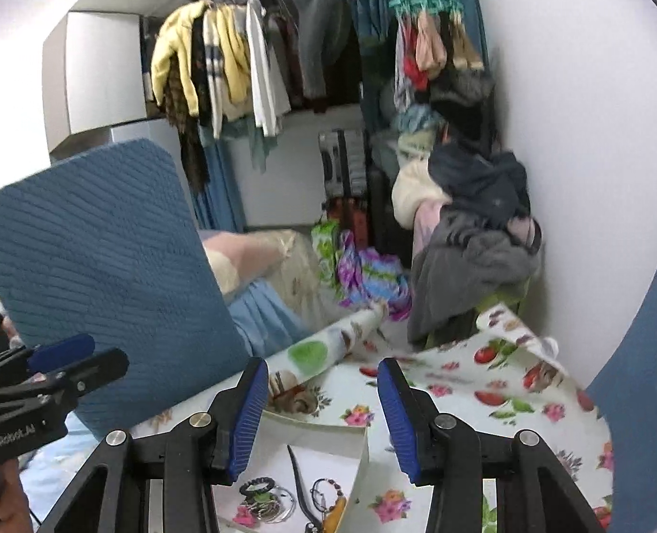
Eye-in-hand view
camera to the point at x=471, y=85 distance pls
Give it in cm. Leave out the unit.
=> 111.9
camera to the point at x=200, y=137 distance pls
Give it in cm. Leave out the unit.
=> 166.0
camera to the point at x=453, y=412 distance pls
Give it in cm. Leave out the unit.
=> 43.0
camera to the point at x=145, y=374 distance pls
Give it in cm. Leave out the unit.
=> 34.7
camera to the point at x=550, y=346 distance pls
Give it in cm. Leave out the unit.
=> 50.5
